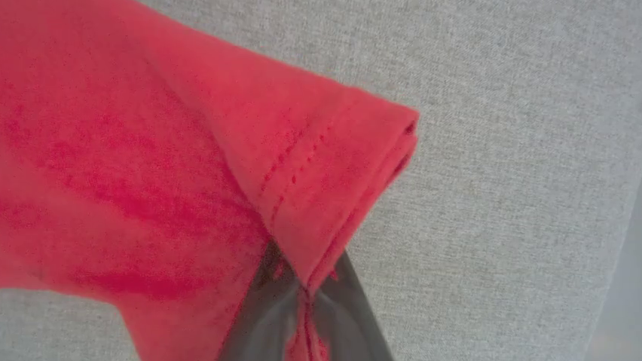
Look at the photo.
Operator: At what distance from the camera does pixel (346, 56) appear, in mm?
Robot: The depth is 156 mm.
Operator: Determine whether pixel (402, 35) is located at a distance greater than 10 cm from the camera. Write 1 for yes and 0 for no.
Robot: 1
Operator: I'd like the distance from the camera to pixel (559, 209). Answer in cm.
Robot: Approximately 19.0 cm.
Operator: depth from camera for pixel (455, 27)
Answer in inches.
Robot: 6.5 in, roughly.
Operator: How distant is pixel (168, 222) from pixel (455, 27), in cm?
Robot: About 14.2 cm.
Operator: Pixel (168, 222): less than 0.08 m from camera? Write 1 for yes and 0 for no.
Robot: 0
